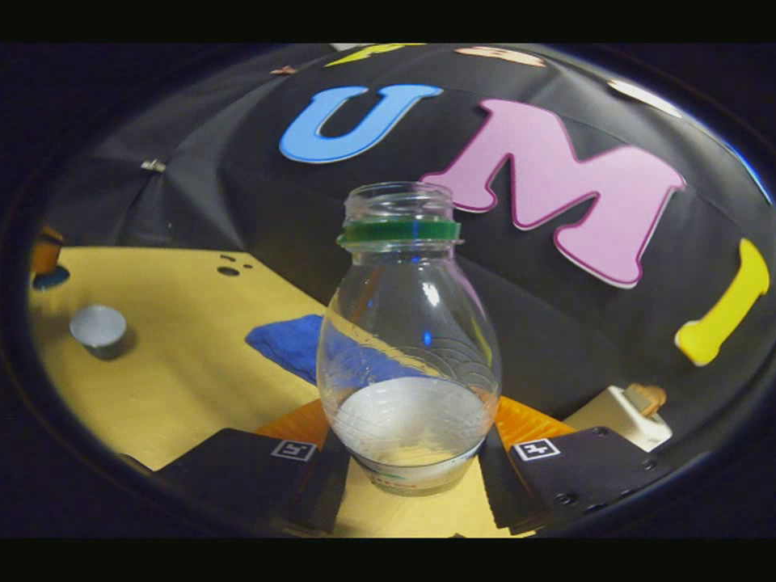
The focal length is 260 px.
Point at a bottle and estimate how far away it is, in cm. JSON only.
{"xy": [409, 356], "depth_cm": 7.1}
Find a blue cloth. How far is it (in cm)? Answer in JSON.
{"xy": [284, 340], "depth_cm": 32.0}
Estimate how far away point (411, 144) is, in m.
0.357
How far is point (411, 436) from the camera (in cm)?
7.3
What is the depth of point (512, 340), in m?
0.398
